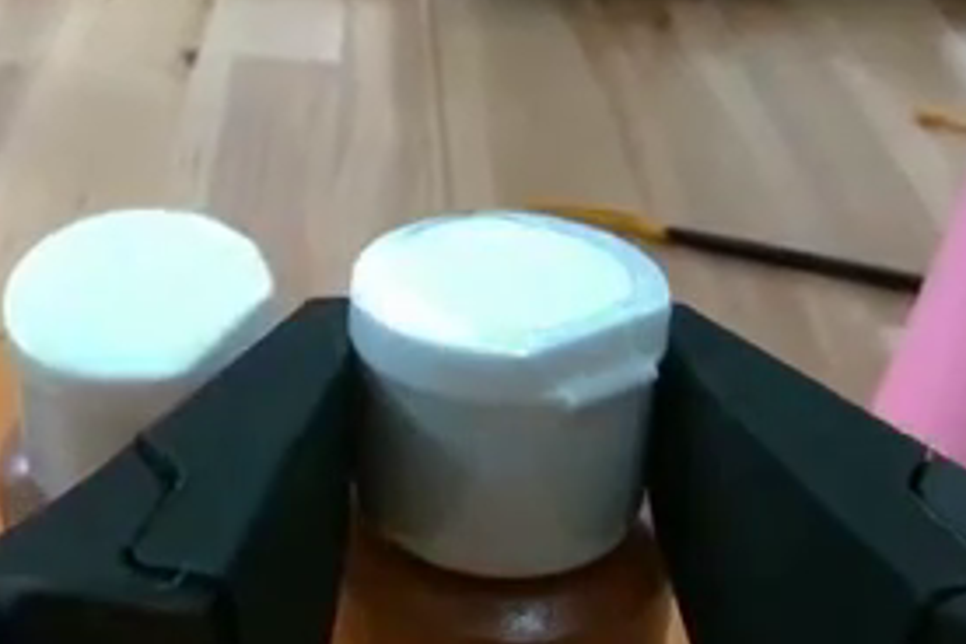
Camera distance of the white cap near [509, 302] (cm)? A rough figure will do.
The camera is 9 centimeters from the white cap near [509, 302].

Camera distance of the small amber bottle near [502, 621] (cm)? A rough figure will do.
The camera is 9 centimeters from the small amber bottle near [502, 621].

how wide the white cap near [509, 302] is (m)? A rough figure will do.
I'd estimate 0.02 meters.

